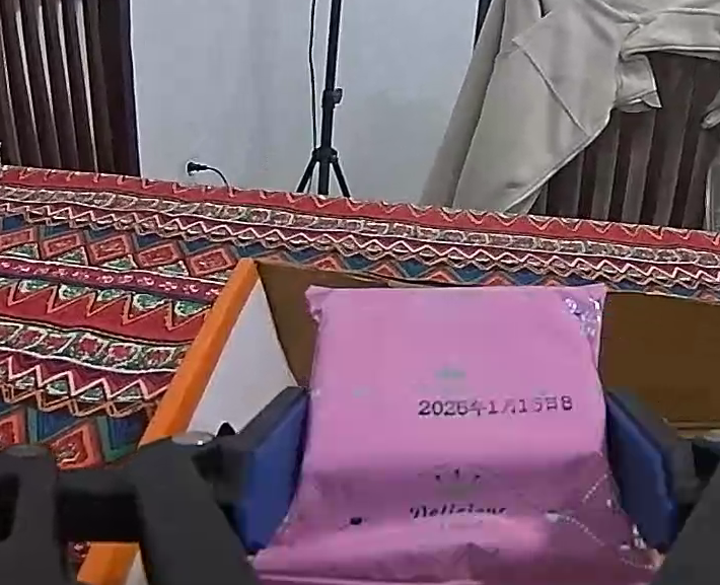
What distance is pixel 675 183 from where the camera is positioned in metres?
1.081

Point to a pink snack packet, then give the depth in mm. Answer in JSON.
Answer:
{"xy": [457, 416], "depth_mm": 139}

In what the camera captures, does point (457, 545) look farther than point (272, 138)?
No

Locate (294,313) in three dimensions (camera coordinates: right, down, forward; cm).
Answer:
(-2.8, 0.9, 31.8)

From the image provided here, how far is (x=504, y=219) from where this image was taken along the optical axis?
572 millimetres

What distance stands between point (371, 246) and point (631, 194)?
73.2 cm

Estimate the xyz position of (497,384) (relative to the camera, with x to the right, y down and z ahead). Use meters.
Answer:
(0.026, 0.018, 0.145)

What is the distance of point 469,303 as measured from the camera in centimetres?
16.7

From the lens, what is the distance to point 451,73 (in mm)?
1755

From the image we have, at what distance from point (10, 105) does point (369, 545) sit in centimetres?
78.6

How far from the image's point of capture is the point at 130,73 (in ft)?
3.382

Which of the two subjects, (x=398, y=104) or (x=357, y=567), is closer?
(x=357, y=567)

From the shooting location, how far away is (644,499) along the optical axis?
0.365ft

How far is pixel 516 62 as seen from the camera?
1.053 metres

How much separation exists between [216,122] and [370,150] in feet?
1.218

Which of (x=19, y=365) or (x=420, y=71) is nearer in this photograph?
(x=19, y=365)

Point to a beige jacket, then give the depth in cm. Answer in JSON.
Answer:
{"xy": [620, 71], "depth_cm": 103.0}

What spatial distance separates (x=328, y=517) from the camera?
0.131 meters

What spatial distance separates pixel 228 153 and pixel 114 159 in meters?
0.706
